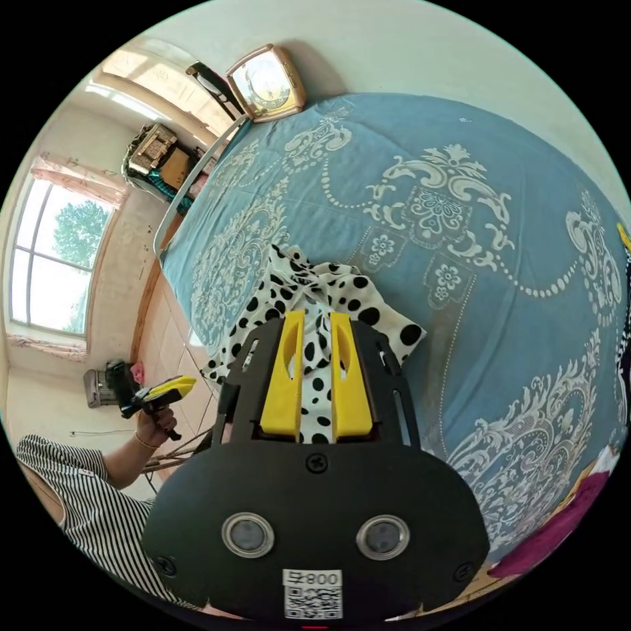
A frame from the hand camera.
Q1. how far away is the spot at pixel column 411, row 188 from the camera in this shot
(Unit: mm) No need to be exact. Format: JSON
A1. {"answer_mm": 365}

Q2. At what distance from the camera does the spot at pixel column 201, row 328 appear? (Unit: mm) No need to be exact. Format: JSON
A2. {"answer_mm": 629}

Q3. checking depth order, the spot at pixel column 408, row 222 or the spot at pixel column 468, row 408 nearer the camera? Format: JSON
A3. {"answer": "spot at pixel column 468, row 408"}

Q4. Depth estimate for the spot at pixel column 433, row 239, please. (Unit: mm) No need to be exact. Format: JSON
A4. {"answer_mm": 330}

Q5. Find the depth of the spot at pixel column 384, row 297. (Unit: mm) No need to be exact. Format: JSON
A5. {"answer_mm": 359}

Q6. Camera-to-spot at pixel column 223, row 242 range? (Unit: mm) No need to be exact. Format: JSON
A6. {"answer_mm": 674}

